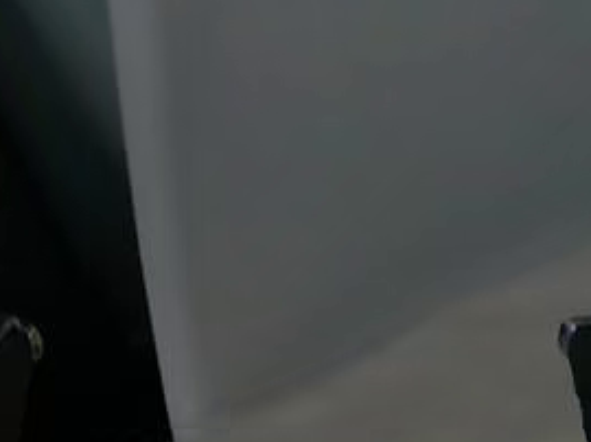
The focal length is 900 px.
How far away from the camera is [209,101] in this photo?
36.0 cm

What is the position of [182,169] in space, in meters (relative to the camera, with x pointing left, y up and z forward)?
(0.046, 0.021, 0.363)

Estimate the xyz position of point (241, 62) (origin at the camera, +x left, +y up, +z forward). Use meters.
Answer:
(0.022, 0.064, 0.361)

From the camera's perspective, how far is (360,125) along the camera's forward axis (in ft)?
1.264

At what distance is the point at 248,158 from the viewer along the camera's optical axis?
0.372m

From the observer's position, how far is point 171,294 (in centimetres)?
38.0

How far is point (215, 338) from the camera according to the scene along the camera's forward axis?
1.284 ft

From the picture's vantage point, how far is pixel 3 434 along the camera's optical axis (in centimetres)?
9.4

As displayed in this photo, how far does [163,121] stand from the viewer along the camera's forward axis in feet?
1.163

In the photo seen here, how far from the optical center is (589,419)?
10.7 cm

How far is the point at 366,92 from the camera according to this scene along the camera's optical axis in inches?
15.08
